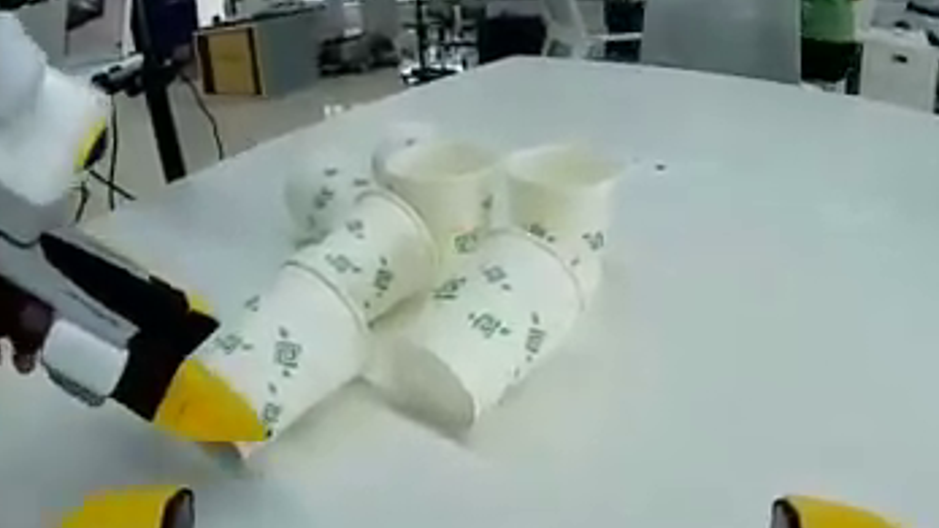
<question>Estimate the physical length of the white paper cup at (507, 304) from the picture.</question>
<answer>10.6 cm</answer>
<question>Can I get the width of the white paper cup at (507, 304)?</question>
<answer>5.8 cm</answer>
